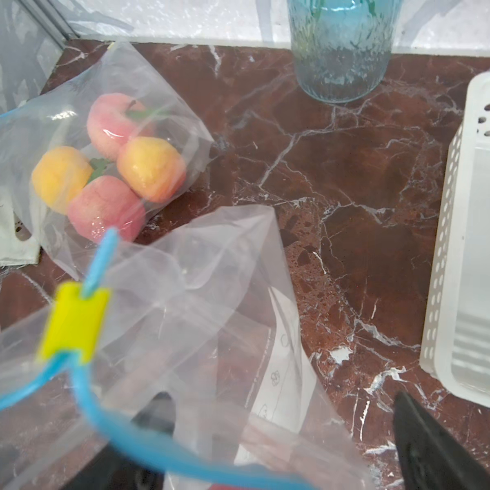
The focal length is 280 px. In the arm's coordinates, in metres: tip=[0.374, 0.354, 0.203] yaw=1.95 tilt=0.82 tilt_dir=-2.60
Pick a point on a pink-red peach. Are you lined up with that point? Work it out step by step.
Pink-red peach: at (111, 128)
Spot straight below the gripper: (315, 370)
Error right in the image: about -0.223 m
Error up in the image: about 0.243 m
Image right, in the arm's axes = (cos(yaw), sin(yaw)) = (cos(1.95), sin(1.95)) = (-0.370, 0.929)
Image up, in the arm's axes = (-sin(yaw), cos(yaw)) = (-0.929, -0.370)
Move = error right * image right + error up * image up = -0.223 * (-0.370, 0.929) + 0.243 * (-0.929, -0.370) = (-0.143, -0.297) m
Goal = tip + move = (0.374, 0.354) + (-0.143, -0.297) = (0.231, 0.057) m
Length of the move = sqrt((-0.143)^2 + (-0.297)^2) = 0.330 m
Lined up (within 0.02 m)? 0.330 >= 0.02, so no
